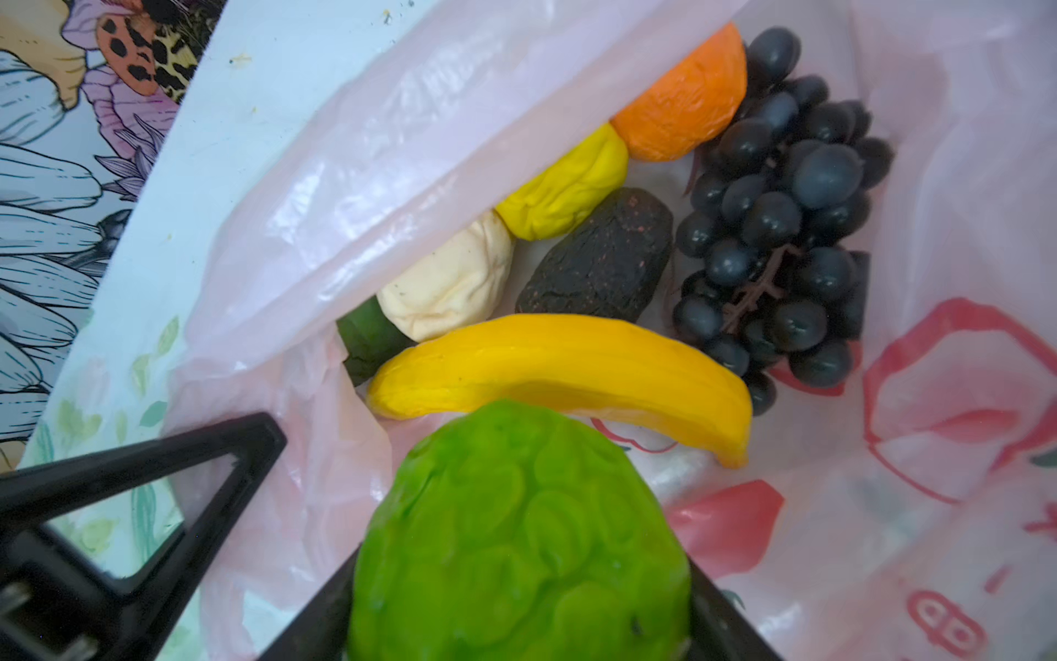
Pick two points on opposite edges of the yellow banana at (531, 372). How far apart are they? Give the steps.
True span: about 13.6 cm
Edges: (400, 354), (750, 404)
Span in pixels = sqrt((750 - 400)^2 + (404 - 354)^2) = 354 px
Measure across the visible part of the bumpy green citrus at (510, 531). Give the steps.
True span: about 6.1 cm
Edges: (367, 531), (670, 531)
Span in pixels = 670 - 367 = 303 px
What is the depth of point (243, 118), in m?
0.294
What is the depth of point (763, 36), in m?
0.148
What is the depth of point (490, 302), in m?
0.168
